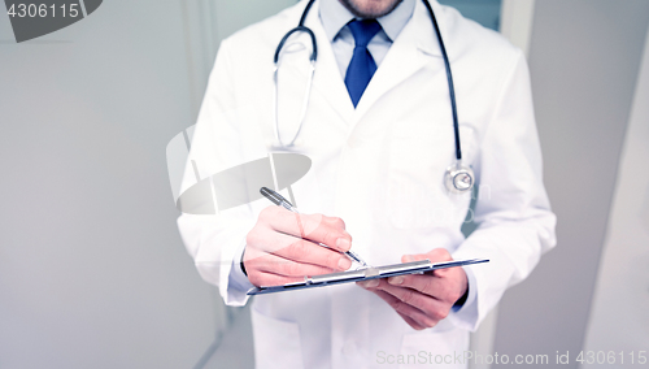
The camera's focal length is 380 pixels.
Input: What's the length of the vector from the pen at (293,209) to the clipboard at (364,274), in inches? Roughly is fine.
Output: Measured in 3D, the distance from the pen at (293,209) to the clipboard at (364,274) is 5 inches.
Input: What distance is the blue necktie from the camera at, in inches? Roughly is fine.
Output: The blue necktie is at a depth of 23 inches.
Input: From end to end, how long is the clipboard, in inches? Roughly is fine.
Output: At full length, the clipboard measures close to 10 inches.
Input: At what distance from the camera does the pen appear, in inches? Roughly is fine.
Output: The depth of the pen is 18 inches.
Input: How much does the pen measure along its longest side, in inches? Roughly is fine.
Output: End to end, the pen spans about 6 inches.
Input: At what distance from the camera does the clipboard appear, in inches? Roughly is fine.
Output: The clipboard sits 16 inches from the camera.
